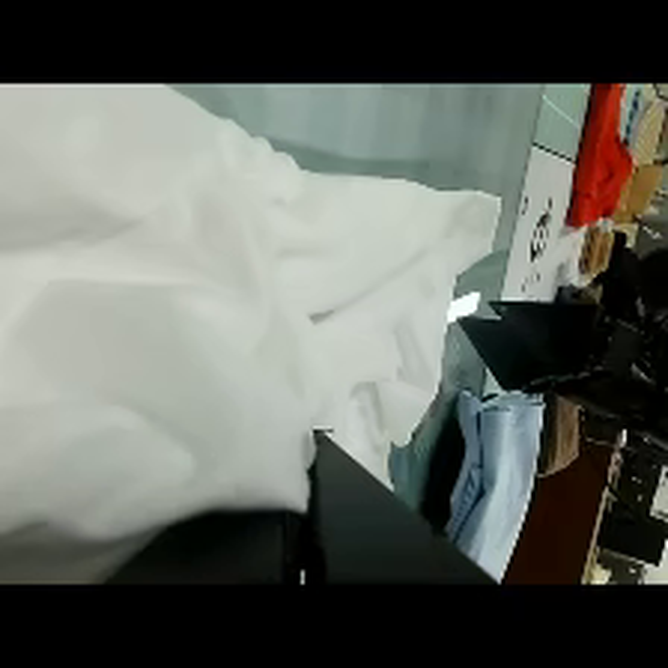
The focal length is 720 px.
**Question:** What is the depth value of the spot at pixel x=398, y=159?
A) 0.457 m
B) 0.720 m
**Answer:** A

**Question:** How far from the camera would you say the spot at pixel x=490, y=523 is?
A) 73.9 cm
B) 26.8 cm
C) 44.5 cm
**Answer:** A

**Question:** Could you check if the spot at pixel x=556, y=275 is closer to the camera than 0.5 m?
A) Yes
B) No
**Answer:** B

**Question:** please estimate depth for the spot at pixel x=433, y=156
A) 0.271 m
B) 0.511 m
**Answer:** B

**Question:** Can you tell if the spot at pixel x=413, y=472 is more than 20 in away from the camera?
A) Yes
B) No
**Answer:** A

